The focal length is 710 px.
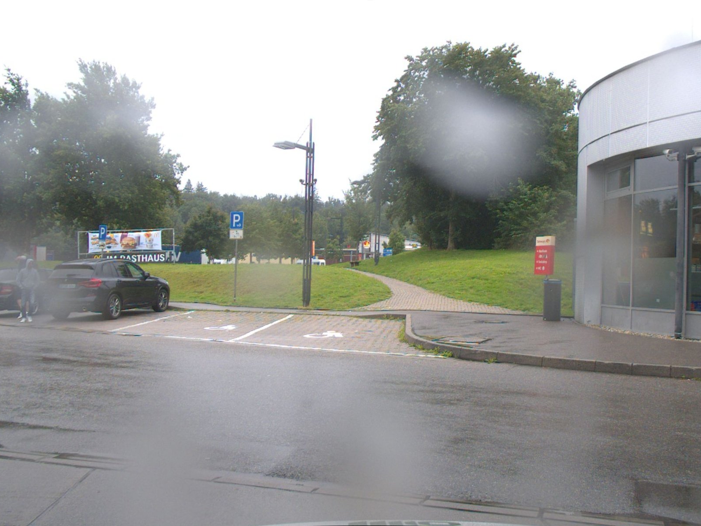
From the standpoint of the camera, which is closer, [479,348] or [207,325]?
[479,348]

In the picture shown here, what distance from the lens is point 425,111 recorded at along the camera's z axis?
4241 cm

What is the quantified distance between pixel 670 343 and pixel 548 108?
104 ft

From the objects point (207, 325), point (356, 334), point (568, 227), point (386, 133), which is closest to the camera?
point (356, 334)

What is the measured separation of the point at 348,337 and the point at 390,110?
2816 centimetres

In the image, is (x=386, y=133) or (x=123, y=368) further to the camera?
(x=386, y=133)

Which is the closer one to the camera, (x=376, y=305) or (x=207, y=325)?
(x=207, y=325)

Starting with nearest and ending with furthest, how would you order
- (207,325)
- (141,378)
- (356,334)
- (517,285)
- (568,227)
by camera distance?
(141,378) → (356,334) → (207,325) → (517,285) → (568,227)

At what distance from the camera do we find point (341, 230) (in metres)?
75.2

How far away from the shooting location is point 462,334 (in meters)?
14.2

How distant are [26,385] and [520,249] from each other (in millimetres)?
35097

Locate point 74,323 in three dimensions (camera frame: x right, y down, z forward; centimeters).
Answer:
(-747, 156, 1932)

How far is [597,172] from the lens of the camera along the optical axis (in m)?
16.8

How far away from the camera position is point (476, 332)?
47.2ft

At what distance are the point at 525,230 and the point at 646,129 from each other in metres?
26.9

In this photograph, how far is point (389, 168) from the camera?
4423cm

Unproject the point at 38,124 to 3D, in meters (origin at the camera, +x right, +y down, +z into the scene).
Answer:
(-23.67, -10.04, 54.20)

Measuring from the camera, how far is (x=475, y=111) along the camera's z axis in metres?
41.5

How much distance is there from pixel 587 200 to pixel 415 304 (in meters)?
7.15

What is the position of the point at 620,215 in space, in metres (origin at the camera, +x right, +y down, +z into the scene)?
(6.42, -1.07, 16.70)

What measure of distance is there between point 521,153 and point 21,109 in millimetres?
37679

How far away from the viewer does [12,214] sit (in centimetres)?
5241

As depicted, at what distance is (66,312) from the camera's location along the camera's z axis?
20.3 meters
